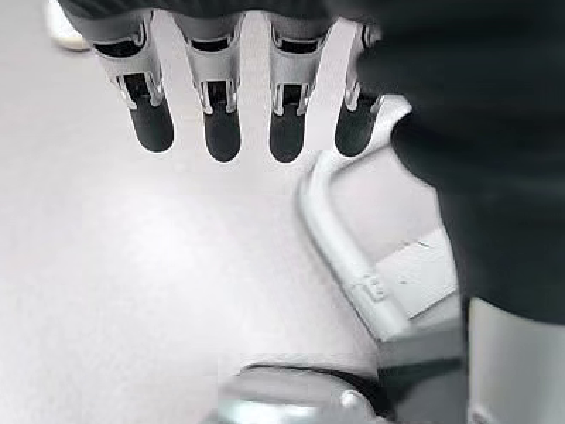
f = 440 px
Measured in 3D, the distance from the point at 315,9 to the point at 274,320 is 23.8 in.
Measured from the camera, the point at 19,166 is 28.4 in away.
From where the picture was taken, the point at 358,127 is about 7.0 in away.
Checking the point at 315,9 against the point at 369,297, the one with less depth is the point at 315,9.
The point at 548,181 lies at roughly 2.3 in from the camera.
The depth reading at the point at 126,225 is 27.6 in.
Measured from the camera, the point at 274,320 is 25.9 in away.
